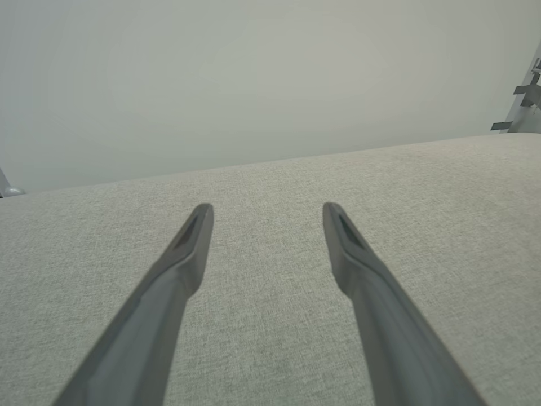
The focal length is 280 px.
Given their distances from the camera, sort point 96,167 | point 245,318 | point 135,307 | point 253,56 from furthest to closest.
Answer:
point 96,167, point 253,56, point 245,318, point 135,307

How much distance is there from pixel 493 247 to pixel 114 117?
589mm

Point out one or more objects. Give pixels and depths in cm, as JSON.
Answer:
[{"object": "pale wall", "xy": [234, 84], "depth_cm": 51.5}]

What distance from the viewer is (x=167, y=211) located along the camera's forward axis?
274 mm

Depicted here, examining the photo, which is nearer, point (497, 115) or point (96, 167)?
point (96, 167)

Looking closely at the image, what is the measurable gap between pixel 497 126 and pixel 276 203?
0.76 metres

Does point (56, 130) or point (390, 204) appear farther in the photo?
point (56, 130)

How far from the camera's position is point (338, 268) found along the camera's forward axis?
8.7 cm

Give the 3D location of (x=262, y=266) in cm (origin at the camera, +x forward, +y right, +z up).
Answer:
(21.5, -0.6, -4.9)

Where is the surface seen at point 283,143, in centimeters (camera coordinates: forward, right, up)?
(61.1, 2.9, 13.4)

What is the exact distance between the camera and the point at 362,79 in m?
0.56

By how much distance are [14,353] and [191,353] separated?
110mm

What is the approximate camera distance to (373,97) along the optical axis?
593 millimetres

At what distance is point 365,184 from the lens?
318 mm

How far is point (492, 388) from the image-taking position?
151 mm

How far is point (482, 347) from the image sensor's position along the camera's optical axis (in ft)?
0.55

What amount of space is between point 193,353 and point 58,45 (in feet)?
1.73

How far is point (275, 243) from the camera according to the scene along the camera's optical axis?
236 mm
